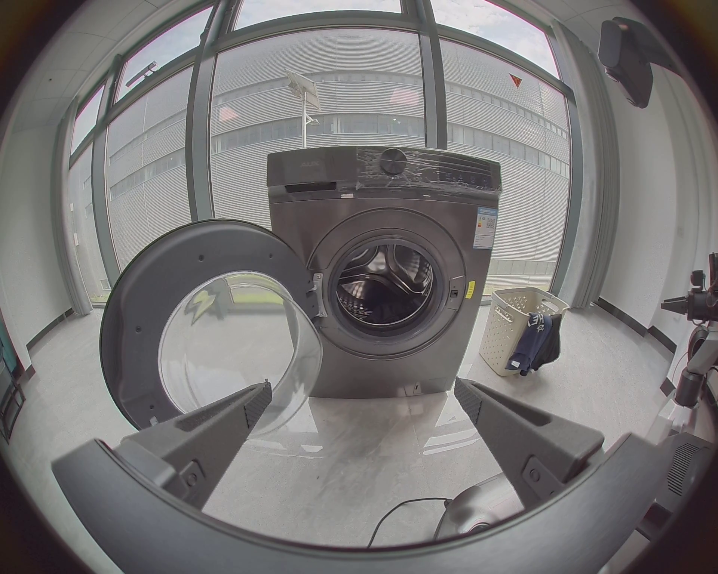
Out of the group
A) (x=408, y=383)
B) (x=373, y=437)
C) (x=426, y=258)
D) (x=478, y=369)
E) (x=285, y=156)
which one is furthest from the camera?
(x=478, y=369)

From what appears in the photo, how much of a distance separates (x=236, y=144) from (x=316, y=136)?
0.523 metres

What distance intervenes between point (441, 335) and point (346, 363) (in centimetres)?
31.6

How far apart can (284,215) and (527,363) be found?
99.8 centimetres

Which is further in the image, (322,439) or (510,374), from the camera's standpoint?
(510,374)

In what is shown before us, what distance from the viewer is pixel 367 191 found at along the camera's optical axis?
40.4cm

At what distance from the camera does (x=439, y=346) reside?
1.924 feet

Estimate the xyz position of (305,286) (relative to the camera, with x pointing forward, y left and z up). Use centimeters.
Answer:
(43.4, 12.0, 0.2)

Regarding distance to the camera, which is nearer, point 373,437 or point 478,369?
point 373,437

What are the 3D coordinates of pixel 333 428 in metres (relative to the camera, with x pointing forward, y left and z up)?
(0.588, 0.089, -0.497)

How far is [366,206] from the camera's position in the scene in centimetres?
42.1

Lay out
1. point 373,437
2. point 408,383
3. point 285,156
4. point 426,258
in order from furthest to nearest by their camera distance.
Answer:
point 408,383, point 373,437, point 426,258, point 285,156

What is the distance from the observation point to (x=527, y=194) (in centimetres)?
110.1

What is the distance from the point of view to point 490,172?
1.260 ft

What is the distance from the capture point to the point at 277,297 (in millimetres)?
355

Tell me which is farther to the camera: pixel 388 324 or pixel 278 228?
pixel 388 324

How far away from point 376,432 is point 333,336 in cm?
38.0

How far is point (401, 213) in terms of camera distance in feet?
1.412

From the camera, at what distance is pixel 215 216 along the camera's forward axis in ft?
3.565

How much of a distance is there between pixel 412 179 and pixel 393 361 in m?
0.533

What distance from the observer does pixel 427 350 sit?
1.941ft

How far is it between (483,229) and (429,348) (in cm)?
39.1

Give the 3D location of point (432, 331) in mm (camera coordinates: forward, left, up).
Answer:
(568, -228, -136)
